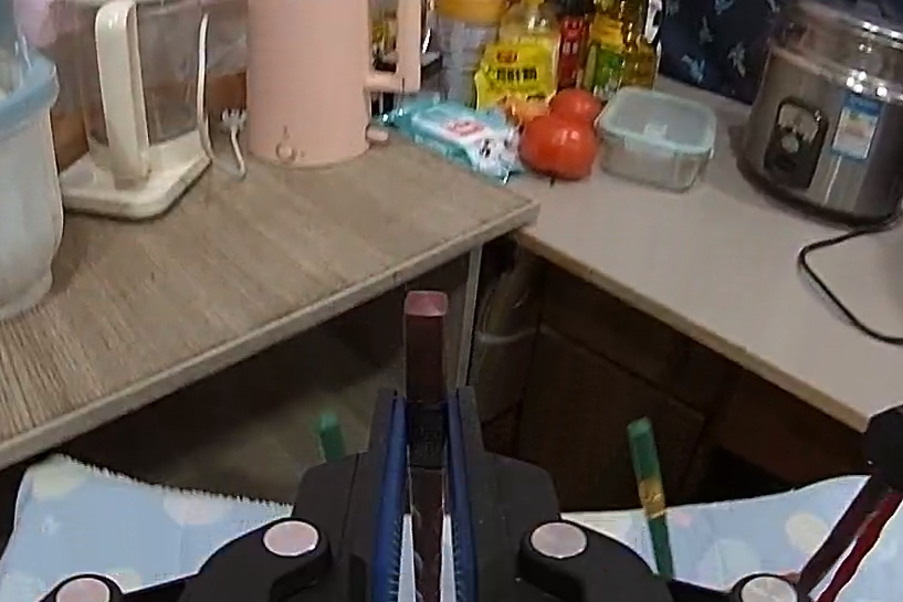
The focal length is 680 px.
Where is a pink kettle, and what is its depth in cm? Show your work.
Pixel: (315, 64)
Opposite edges: (248, 60), (419, 54)
Apparent size = √((419 - 248)² + (60 - 54)²) = 171 px
Actual size ≈ 18.8 cm
Depth = focal length · actual size / apparent size = 680 · 18.8 / 171 = 74.8 cm
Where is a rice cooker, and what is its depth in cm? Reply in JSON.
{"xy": [835, 119], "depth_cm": 69.1}
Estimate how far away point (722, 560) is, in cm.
37.4
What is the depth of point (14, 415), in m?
0.401
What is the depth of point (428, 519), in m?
0.119
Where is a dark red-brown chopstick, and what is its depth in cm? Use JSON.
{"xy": [426, 387], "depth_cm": 11.8}
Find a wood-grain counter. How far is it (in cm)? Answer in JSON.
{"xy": [205, 307], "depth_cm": 52.6}
